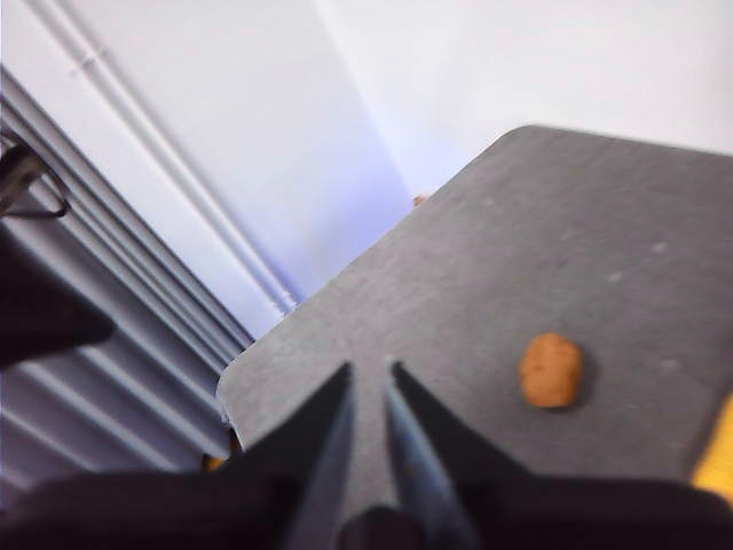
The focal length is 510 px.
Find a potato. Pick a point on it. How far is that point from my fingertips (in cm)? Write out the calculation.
Where the fingertips would meet: at (375, 373), depth ≈ 13.4 cm
Potato: at (551, 367), depth ≈ 54.9 cm
Forward = object depth - fingertip depth = 54.9 - 13.4 = 41.5 cm
Right of the fingertips ≈ 18.7 cm
Down from the fingertips ≈ 7.4 cm
Total distance = √(forward² + right² + down²) = √(41.5² + 18.7² + 7.4²) = 46.1 cm
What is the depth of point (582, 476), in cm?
51.0
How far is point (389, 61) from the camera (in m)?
1.26
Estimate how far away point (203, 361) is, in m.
1.61
